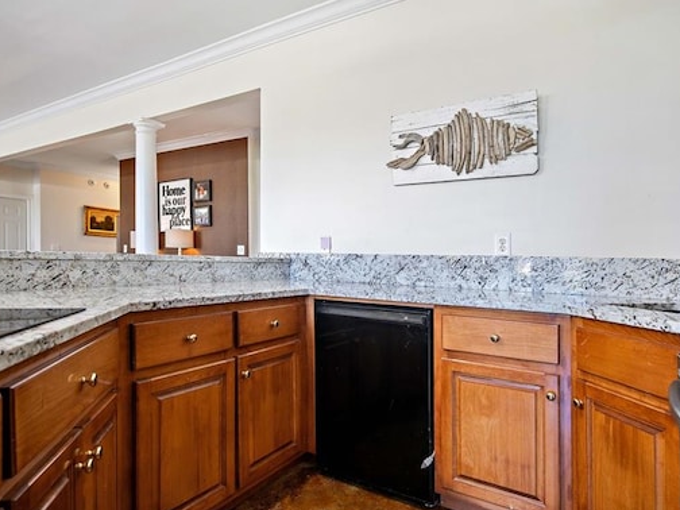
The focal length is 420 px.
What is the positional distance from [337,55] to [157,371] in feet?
6.58

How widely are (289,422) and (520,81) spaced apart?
6.24ft

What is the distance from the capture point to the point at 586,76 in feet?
5.86

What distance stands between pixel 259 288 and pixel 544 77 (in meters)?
1.61

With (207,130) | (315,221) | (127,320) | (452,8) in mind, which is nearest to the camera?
(127,320)

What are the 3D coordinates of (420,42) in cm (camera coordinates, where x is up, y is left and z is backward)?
(112, -43, -221)

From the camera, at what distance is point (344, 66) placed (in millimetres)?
2464

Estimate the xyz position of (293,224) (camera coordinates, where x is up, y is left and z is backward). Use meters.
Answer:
(0.19, 0.29, -2.65)

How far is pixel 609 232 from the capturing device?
1720mm

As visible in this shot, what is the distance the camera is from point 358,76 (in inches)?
95.1

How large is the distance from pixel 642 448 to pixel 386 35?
220 cm

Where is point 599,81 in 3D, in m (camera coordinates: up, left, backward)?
(0.74, -1.11, -1.76)

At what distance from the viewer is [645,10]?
1.68 m

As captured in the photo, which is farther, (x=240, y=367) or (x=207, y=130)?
(x=207, y=130)

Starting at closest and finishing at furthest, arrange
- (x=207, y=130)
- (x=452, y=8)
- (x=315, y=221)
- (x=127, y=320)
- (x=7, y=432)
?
(x=7, y=432)
(x=127, y=320)
(x=452, y=8)
(x=315, y=221)
(x=207, y=130)

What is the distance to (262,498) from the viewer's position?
1755 millimetres

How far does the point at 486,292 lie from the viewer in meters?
1.87

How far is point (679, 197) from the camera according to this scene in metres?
1.60

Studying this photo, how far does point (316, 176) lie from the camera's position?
256 centimetres

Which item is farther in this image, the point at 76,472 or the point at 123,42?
the point at 123,42

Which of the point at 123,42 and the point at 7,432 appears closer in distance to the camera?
the point at 7,432

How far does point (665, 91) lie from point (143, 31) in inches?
115

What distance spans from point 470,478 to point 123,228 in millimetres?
6008
